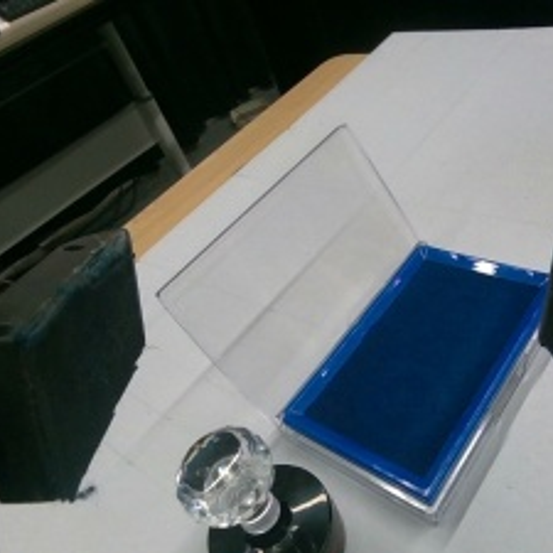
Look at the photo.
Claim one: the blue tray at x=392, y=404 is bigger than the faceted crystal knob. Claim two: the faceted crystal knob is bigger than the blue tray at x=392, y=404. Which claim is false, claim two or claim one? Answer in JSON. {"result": "claim two"}
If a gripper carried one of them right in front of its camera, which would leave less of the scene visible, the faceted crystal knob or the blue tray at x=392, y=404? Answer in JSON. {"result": "the blue tray"}
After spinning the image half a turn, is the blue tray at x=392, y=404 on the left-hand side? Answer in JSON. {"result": "yes"}
